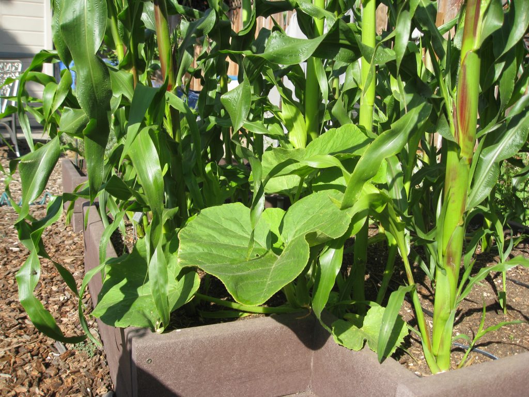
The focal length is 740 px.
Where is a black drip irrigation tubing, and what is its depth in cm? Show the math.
Pixel: (456, 343)
Endpoints: (404, 299), (497, 359)
Size in the image = sqrt((497 - 404)^2 + (359 - 299)^2) = 111 px
Real size: about 21.1 cm
Distance = focal length * real size / size in the image = 740 * 21.1 / 111 = 140.7 cm
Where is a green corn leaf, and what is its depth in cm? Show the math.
Pixel: (33, 273)
Endpoints: (47, 204), (47, 335)
Size in the image = 335 - 204 = 131 px
Real size: about 22.5 cm
Distance = focal length * real size / size in the image = 740 * 22.5 / 131 = 127.1 cm
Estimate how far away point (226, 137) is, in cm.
168.9
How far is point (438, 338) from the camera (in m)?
1.29
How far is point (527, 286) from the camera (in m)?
1.70
